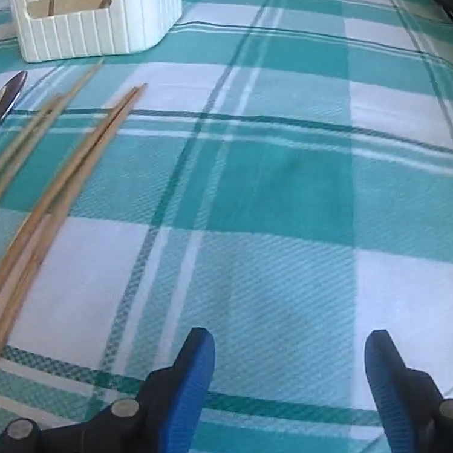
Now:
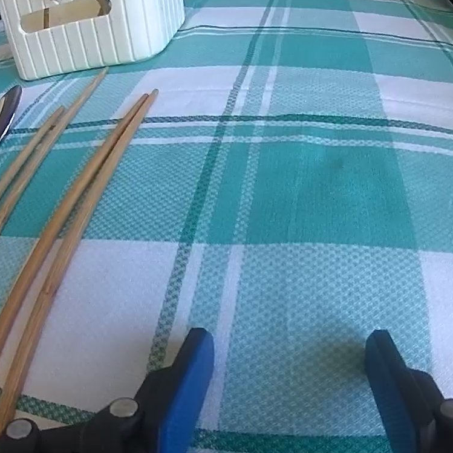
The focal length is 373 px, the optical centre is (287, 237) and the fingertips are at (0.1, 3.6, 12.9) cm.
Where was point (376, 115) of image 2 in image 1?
[342, 122]
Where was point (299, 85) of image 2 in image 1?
[277, 88]
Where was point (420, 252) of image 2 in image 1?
[357, 250]
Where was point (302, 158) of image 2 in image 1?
[265, 158]
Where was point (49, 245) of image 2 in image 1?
[39, 220]
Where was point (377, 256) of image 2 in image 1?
[317, 249]
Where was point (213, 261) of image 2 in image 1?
[176, 243]
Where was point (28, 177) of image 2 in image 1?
[24, 157]
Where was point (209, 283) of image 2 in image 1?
[170, 261]
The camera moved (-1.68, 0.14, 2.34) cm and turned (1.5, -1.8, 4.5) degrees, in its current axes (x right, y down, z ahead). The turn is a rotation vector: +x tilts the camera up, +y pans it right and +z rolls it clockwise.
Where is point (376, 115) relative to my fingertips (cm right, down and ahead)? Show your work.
In image 1: (342, 122)
Lens distortion: too large to triangulate
Depth ≈ 21.9 cm
Right of the camera ≈ 5.5 cm
Down from the camera ≈ -7.6 cm
From the fingertips = (right, down, depth) - fingertips = (5.5, -7.6, 21.9) - (0.1, 3.6, 12.9) = (5.4, -11.2, 9.0) cm
Between the fingers? no
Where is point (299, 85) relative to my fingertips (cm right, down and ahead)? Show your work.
In image 1: (277, 88)
Lens distortion: too large to triangulate
Depth ≈ 24.3 cm
Right of the camera ≈ 0.8 cm
Down from the camera ≈ -10.6 cm
From the fingertips = (right, down, depth) - fingertips = (0.8, -10.6, 24.3) - (0.1, 3.6, 12.9) = (0.7, -14.2, 11.4) cm
Between the fingers? no
